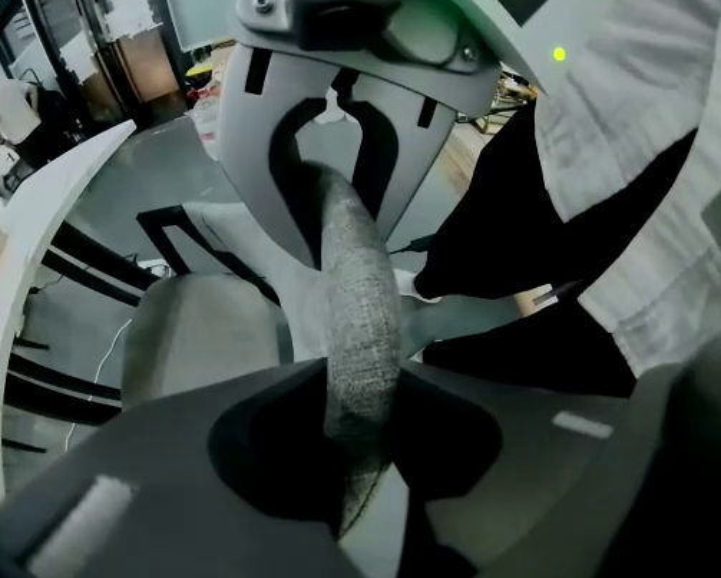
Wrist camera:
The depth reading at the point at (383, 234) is 11.0cm.
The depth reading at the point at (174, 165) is 117.1cm.
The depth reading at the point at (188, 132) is 132.5cm.
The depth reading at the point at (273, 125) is 5.7cm.
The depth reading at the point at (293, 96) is 5.2cm.
